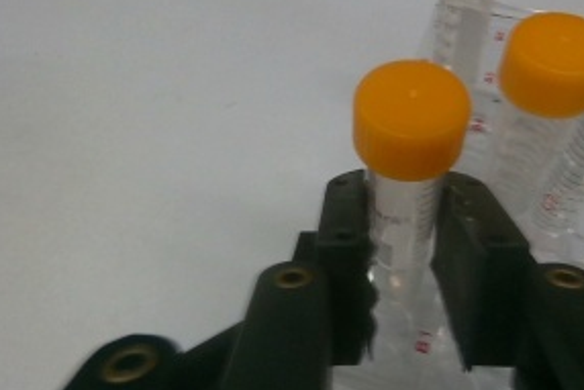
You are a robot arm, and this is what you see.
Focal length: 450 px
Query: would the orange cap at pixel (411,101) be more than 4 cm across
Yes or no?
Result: No.
